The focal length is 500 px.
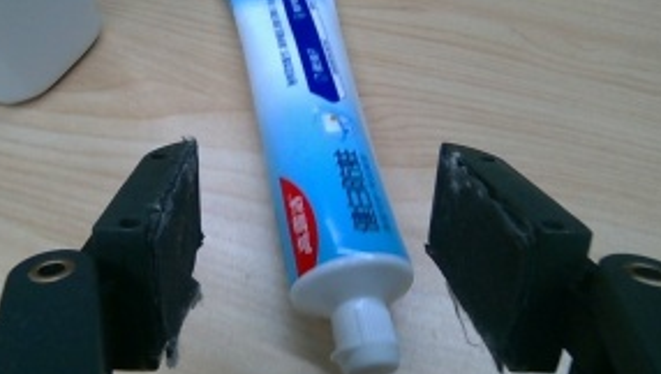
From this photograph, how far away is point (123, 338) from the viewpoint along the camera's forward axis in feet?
0.247

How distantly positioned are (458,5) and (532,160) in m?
0.099

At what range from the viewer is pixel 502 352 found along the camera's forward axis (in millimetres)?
84

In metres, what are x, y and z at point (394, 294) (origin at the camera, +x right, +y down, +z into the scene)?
(0.018, 0.031, 0.150)

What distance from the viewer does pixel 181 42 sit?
0.237 meters

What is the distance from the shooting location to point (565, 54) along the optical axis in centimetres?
24.8

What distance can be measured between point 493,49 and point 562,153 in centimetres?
6.3

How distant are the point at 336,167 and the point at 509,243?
8.4cm

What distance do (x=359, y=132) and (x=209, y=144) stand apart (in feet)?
0.218

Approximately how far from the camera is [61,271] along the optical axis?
0.219 feet

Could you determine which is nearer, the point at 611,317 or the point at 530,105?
the point at 611,317

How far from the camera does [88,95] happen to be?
0.215 m

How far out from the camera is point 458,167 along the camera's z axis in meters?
0.097

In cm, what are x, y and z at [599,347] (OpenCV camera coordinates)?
(3.6, 2.1, 7.2)

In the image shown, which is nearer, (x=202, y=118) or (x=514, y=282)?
(x=514, y=282)

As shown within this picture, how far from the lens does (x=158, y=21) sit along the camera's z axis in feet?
0.802

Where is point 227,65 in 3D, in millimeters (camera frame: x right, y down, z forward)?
(-49, -57, 230)

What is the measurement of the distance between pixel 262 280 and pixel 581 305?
0.116 metres

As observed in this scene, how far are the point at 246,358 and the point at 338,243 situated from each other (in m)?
0.052

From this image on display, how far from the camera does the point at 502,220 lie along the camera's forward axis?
0.084 meters

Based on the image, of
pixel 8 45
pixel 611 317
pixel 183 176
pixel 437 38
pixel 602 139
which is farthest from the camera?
pixel 437 38

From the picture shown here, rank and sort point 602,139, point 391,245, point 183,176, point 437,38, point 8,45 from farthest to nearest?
point 437,38 > point 602,139 > point 8,45 > point 391,245 > point 183,176

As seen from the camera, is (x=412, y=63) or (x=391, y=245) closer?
(x=391, y=245)
